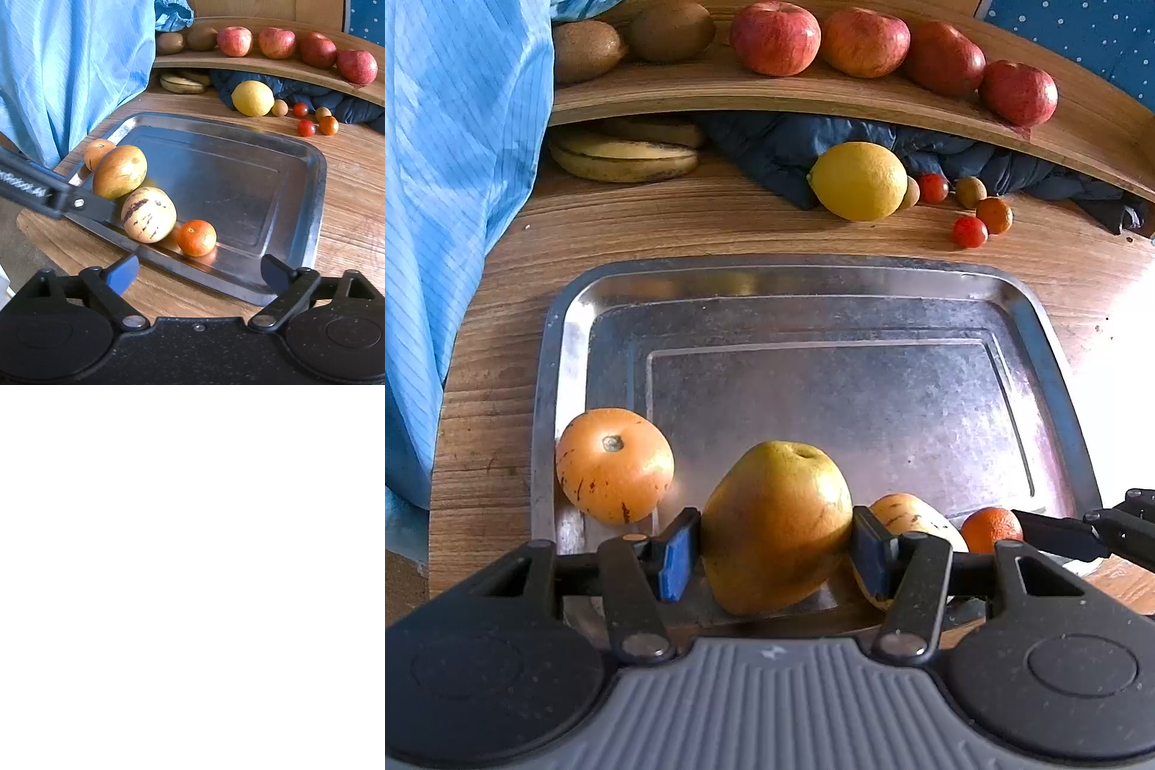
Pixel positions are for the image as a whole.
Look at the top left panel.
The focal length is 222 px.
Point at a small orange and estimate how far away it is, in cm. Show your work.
Position in the image: (196, 238)
Endpoints: (179, 248), (214, 227)
Apparent size = √((214 - 179)² + (248 - 227)²) = 41 px
True size ≈ 3.3 cm
Distance = focal length · true size / apparent size = 222 · 3.3 / 41 = 17.9 cm
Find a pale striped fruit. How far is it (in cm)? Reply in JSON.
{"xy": [148, 214], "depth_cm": 17.7}
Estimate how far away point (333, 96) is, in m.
0.274
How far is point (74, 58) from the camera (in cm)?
26.1
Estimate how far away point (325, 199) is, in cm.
21.2
